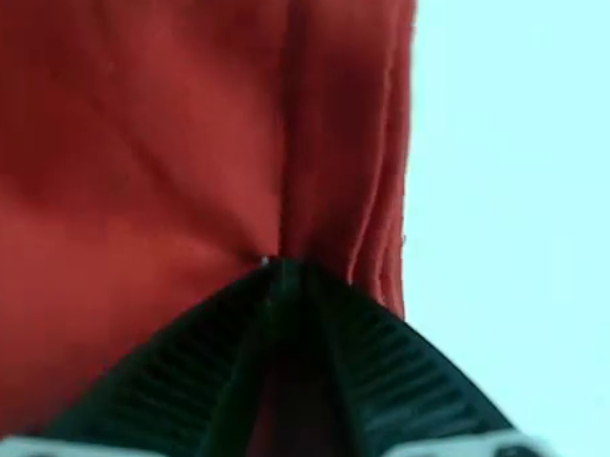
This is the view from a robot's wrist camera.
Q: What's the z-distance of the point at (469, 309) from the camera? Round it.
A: Around 0.22 m
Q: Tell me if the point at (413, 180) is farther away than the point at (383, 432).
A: Yes
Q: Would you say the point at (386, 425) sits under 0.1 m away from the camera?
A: Yes
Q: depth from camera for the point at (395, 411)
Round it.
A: Around 0.09 m
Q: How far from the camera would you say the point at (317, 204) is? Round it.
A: Around 0.15 m
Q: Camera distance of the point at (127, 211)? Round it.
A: Around 0.14 m
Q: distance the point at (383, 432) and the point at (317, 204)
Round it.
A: Around 0.07 m
